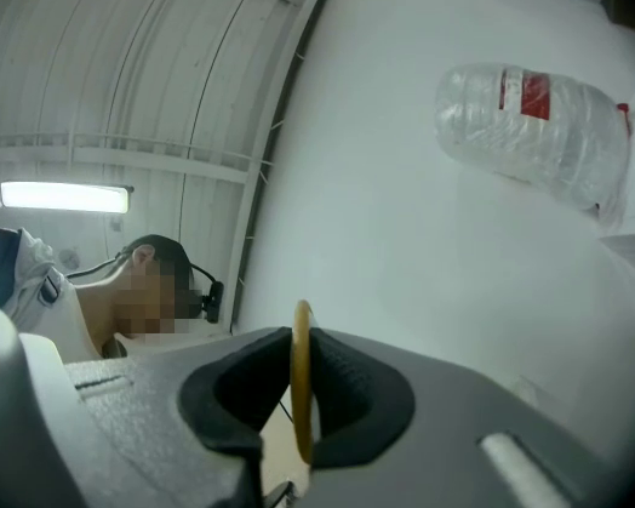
Compared with point (190, 183), is point (342, 270) farther from the camera? Answer yes or no. No
Answer this for the image: point (348, 252) closer to the camera than point (242, 303)? Answer yes or no. Yes
Order point (234, 309) and point (240, 70) by distance to the camera: which is closest? Use a full sentence. In this photo, of point (234, 309) and point (240, 70), the one closer to the camera is point (240, 70).
Find the depth of point (196, 93). Tell me briefly. Along the camera's viewing axis, point (196, 93) is 36 inches out.
Please compute the straight-line distance between point (242, 303) and point (348, 252). Use a full sentence. A string stretched from point (242, 303) to point (348, 252) would measure 62 inches.
